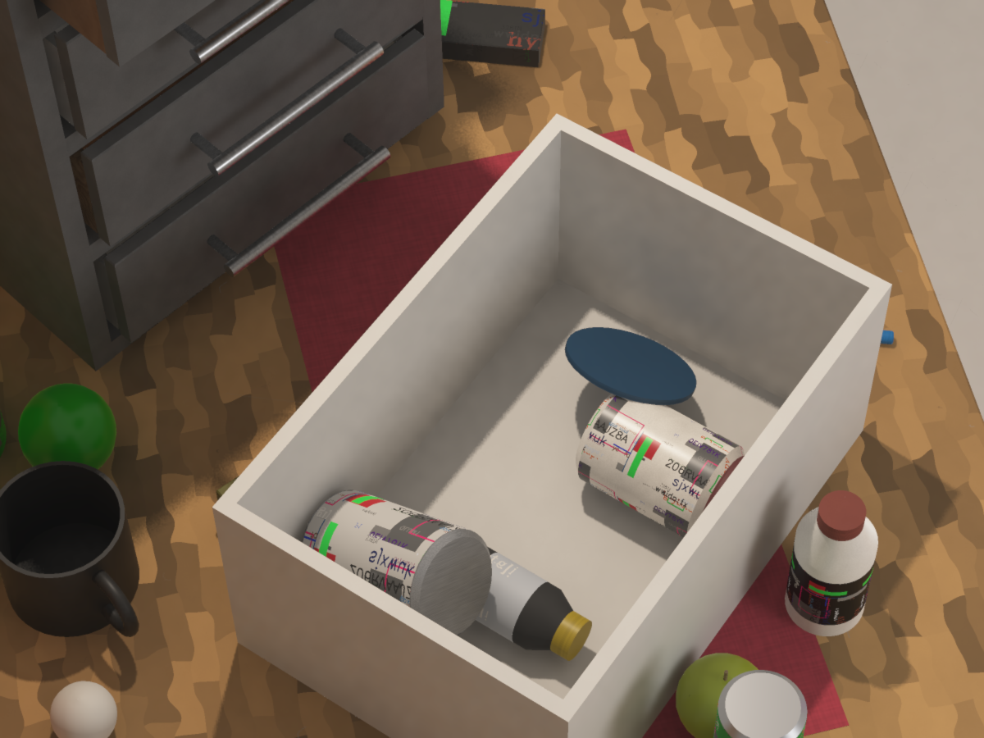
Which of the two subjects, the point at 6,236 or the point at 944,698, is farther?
the point at 6,236

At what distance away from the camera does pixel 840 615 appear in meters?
1.657

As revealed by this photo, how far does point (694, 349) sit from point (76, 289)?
438mm

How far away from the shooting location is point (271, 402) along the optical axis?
5.878 feet

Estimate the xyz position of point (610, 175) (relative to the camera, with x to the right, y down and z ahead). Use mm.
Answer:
(80, -131, 1715)

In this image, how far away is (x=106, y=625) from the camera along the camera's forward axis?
1.688 m

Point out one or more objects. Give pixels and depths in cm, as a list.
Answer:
- box (492,33): 196.4 cm
- can (406,555): 158.9 cm

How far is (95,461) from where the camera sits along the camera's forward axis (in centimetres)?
172.3

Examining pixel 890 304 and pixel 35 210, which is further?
pixel 890 304

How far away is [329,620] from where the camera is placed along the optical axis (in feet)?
5.115

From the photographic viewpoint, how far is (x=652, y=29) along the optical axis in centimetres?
199.2

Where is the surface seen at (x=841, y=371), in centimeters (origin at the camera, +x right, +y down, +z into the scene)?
(22.5, 0.2, 162.9)

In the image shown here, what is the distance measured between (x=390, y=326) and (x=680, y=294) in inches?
9.75

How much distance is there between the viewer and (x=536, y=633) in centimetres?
164.0

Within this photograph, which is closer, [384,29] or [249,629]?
[249,629]

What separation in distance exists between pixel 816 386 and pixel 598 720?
255mm

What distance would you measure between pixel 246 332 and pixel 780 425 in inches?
17.43

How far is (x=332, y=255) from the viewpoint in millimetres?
1866
